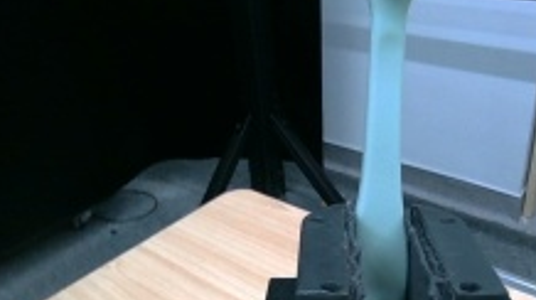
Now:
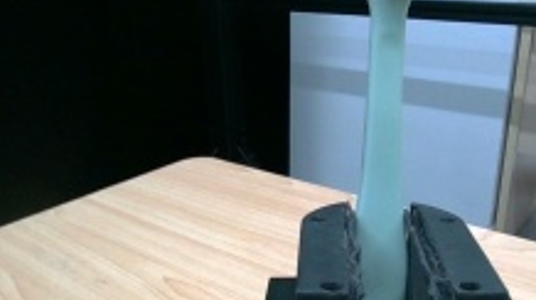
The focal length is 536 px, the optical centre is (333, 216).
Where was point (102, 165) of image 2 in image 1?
[141, 136]
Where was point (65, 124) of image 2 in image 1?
[104, 99]
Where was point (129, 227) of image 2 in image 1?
[182, 284]
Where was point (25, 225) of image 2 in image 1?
[93, 280]
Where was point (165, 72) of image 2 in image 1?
[197, 40]
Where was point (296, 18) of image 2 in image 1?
out of view
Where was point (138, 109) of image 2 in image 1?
[173, 79]
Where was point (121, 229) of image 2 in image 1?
[176, 286]
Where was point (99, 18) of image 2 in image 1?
out of view
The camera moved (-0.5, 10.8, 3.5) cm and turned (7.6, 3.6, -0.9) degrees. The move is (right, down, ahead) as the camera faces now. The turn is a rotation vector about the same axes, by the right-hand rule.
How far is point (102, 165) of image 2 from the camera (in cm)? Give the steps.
In image 1: (141, 136)
Lens distortion: small
Corrected for the turn = (141, 136) rotated by (-7.6, -3.6, 0.9) degrees = (105, 203)
Shift in y = 203 − 165 = 38 px
Pixels from centre = 203 − 216 = -13 px
Depth = (focal length × move down − pixels from centre × move ahead) / shift = (536 × 10.8 − (-13) × 3.5) / 38 = (5788.8 − (-45.5)) / 38 = 5834.3 / 38 = 153.5 cm
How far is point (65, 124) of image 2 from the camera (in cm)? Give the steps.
In image 1: (104, 99)
Lens distortion: small
Corrected for the turn = (104, 99) rotated by (-7.6, -3.6, 0.9) degrees = (70, 166)
Shift in y = 166 − 124 = 42 px
Pixels from centre = 166 − 216 = -50 px
Depth = (focal length × move down − pixels from centre × move ahead) / shift = (536 × 10.8 − (-50) × 3.5) / 42 = (5788.8 − (-175)) / 42 = 5963.8 / 42 = 142.0 cm
